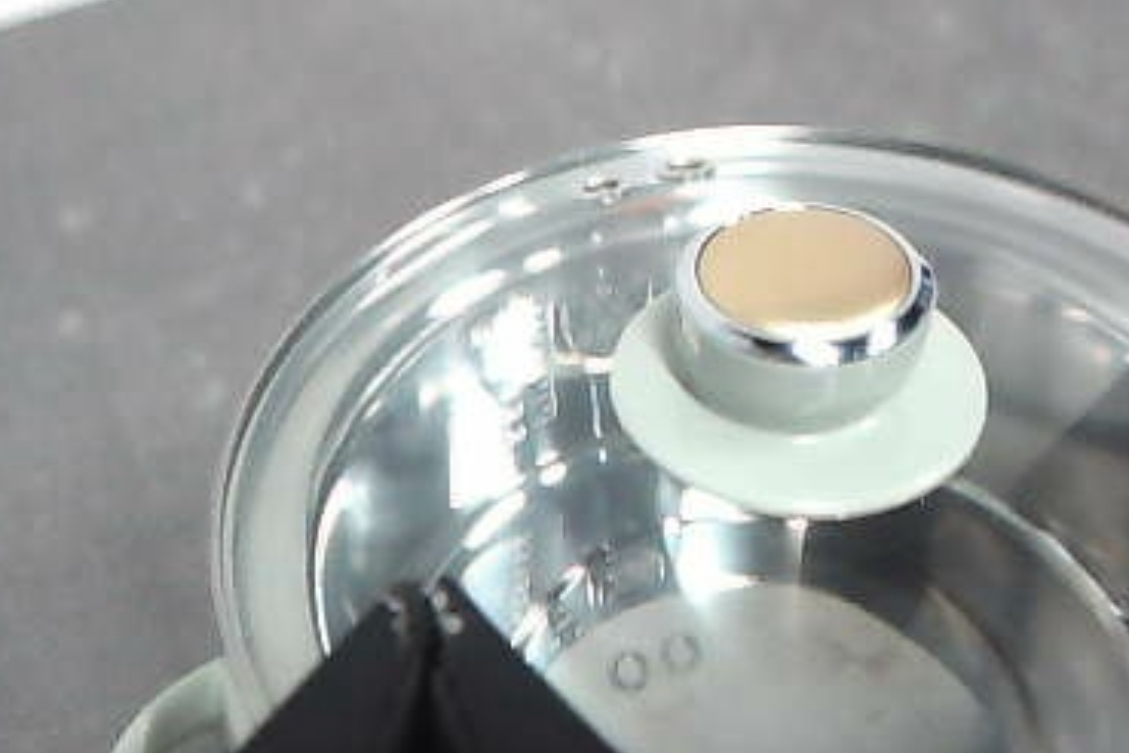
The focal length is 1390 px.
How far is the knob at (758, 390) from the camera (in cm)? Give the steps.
Real span ≈ 5.8 cm
Edges: (640, 449), (933, 303)
Span in pixels = sqrt((933 - 640)^2 + (449 - 303)^2) = 327 px
Depth = focal length * real span / span in pixels = 1390 * 5.8 / 327 = 24.7 cm
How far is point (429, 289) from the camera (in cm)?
36.0
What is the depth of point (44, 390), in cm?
54.7
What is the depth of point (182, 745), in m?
0.30
